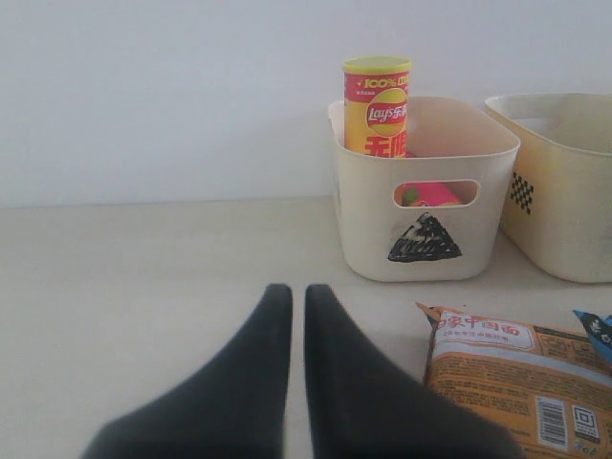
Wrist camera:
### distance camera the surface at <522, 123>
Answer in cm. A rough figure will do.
Around 65 centimeters.

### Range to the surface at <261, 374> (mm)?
About 73 millimeters from the camera.

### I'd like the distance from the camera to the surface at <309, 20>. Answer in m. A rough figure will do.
Estimated at 0.59 meters.

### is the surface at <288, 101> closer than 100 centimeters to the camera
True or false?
true

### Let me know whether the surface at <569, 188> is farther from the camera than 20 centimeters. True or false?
true

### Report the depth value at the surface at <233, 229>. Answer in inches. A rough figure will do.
Maybe 24 inches.

